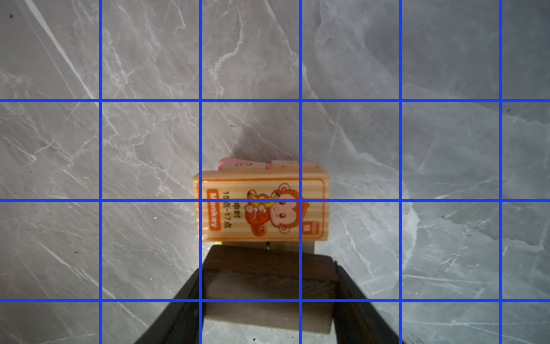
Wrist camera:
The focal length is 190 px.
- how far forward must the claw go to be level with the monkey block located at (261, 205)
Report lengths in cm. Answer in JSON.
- {"result_cm": 0.8}
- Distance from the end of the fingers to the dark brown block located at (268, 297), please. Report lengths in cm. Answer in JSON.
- {"result_cm": 1.0}
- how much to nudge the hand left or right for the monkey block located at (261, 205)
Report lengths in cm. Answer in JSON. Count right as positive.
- {"right_cm": -0.2}
